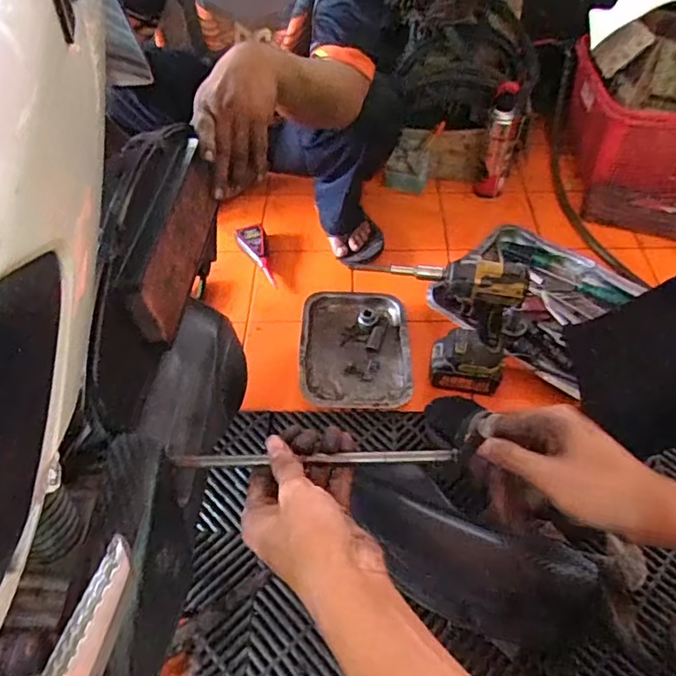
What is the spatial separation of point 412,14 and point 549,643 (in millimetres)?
1201

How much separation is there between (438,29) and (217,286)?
77.0 centimetres

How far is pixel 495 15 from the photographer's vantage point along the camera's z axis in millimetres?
1277

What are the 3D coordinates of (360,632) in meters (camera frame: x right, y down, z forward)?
(0.013, 0.160, 0.305)

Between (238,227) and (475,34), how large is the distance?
2.398 ft

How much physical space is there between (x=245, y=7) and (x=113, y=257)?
91.6cm

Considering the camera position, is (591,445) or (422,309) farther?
(422,309)

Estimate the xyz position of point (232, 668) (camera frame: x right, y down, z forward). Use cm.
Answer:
(-12.9, 40.5, 68.5)

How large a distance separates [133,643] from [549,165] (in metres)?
1.276

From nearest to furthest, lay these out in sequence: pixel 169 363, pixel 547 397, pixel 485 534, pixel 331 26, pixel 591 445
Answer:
pixel 591 445
pixel 169 363
pixel 485 534
pixel 331 26
pixel 547 397

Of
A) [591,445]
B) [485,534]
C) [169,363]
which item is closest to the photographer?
[591,445]

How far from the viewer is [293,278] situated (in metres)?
1.120

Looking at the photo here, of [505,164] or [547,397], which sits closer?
[547,397]

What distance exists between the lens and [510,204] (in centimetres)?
125.7

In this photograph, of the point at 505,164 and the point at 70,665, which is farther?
the point at 505,164

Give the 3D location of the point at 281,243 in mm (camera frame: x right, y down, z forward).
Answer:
(-121, -201, 1196)

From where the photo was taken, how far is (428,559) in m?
0.723

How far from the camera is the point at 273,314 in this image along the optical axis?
1073 millimetres

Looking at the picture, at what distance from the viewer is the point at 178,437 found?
0.495 metres

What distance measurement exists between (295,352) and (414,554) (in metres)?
0.420

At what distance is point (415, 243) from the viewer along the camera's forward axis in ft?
3.923

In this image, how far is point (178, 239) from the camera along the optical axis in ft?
1.676

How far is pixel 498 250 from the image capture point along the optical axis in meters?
1.130
